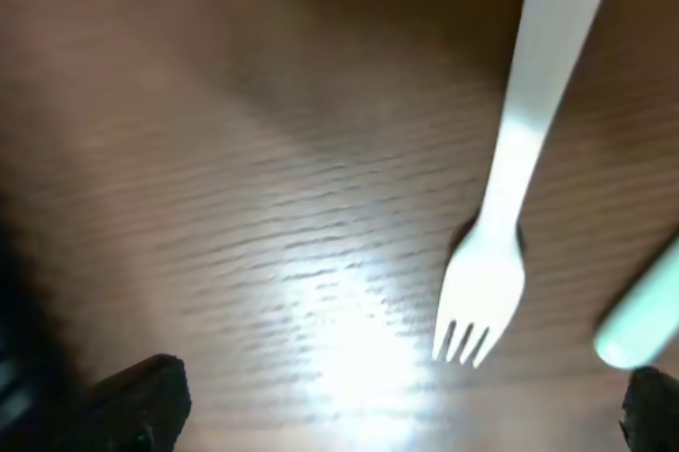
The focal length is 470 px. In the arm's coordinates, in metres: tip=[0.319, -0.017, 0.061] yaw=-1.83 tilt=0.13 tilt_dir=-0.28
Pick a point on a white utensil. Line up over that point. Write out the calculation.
White utensil: pixel (656, 307)
Where the gripper would land: (402, 266)
Error right in the image ≈ 0.087 m
Error up in the image ≈ -0.011 m
Image right, in the arm's axes = (cos(yaw), sin(yaw)) = (cos(-1.83), sin(-1.83)) = (-0.256, -0.967)
Image up, in the arm's axes = (-sin(yaw), cos(yaw)) = (0.967, -0.256)
Move = error right * image right + error up * image up = 0.087 * (-0.256, -0.967) + (-0.011) * (0.967, -0.256) = (-0.033, -0.081) m
Target = tip + move = (0.319, -0.017) + (-0.033, -0.081) = (0.286, -0.098) m
Length of the move = sqrt((-0.033)^2 + (-0.081)^2) = 0.087 m
Lined up before moving (within 0.02 m)? 0.087 >= 0.02, so no
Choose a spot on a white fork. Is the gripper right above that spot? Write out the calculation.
White fork: pixel (484, 274)
Where the gripper would land: (402, 266)
Error right in the image ≈ 0.028 m
Error up in the image ≈ -0.002 m
Image right, in the arm's axes = (cos(yaw), sin(yaw)) = (cos(-1.83), sin(-1.83)) = (-0.256, -0.967)
Image up, in the arm's axes = (-sin(yaw), cos(yaw)) = (0.967, -0.256)
Move = error right * image right + error up * image up = 0.028 * (-0.256, -0.967) + (-0.002) * (0.967, -0.256) = (-0.009, -0.027) m
Target = tip + move = (0.319, -0.017) + (-0.009, -0.027) = (0.310, -0.044) m
Length of the move = sqrt((-0.009)^2 + (-0.027)^2) = 0.028 m
Lined up (within 0.02 m)? 0.028 >= 0.02, so no
